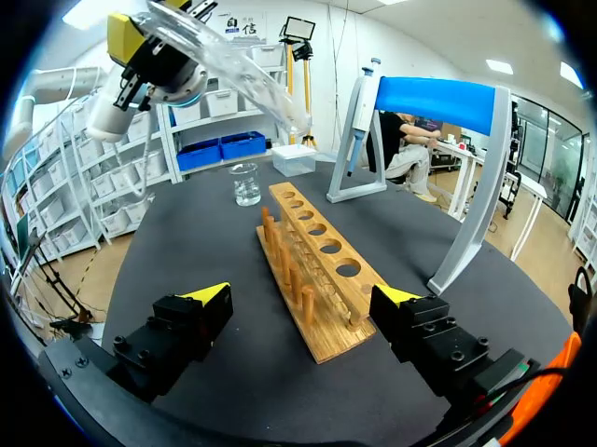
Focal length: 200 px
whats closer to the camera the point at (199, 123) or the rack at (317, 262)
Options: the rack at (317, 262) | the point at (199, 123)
the rack at (317, 262)
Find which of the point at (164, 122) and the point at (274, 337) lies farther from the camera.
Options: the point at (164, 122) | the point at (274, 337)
the point at (164, 122)
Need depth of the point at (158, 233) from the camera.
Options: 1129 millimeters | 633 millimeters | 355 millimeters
355 millimeters
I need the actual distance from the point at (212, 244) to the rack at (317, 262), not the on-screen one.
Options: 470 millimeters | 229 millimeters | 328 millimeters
229 millimeters
